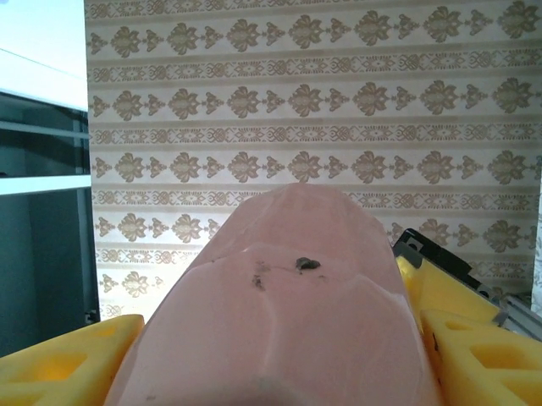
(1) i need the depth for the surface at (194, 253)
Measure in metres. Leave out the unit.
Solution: 0.771
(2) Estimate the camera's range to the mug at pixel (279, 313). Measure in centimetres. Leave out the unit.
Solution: 6.0
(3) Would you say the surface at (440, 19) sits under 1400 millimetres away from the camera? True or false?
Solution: true
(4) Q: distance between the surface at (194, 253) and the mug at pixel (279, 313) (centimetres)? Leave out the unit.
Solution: 74.2
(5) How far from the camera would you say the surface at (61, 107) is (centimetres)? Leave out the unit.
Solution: 242.2
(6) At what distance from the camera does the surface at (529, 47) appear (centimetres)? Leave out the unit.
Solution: 63.1
